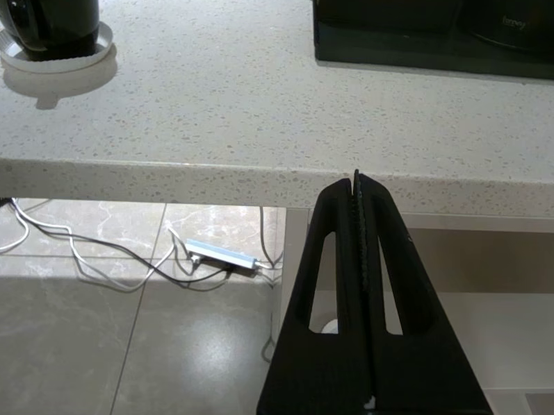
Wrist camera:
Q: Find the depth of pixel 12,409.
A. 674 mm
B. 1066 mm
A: B
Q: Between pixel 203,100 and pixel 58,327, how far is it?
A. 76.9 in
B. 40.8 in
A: B
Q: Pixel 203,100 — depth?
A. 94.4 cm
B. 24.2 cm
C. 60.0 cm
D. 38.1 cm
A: D
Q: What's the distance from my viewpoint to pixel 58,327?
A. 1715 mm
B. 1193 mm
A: B
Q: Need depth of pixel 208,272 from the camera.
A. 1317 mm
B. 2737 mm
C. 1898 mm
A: A
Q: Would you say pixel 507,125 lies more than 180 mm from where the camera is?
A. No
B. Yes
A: B
